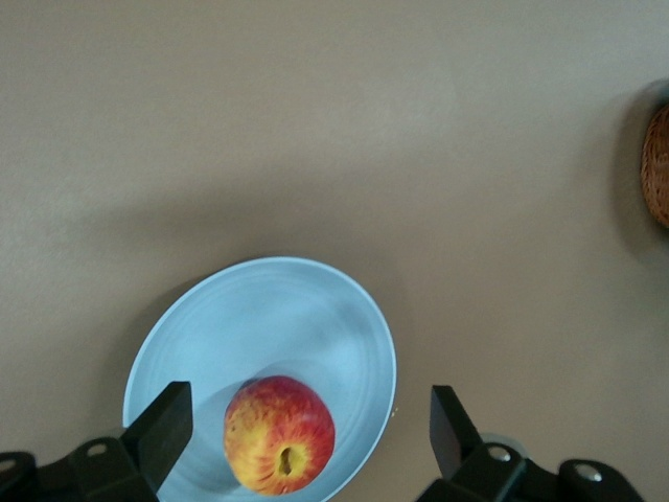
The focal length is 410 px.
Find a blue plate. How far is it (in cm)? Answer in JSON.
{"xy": [294, 318], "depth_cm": 31.1}
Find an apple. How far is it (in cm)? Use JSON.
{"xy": [277, 426], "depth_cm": 25.0}
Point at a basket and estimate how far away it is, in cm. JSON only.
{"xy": [653, 156], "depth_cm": 47.8}
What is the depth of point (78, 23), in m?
0.247
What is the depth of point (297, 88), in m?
0.307
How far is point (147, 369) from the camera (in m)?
0.261
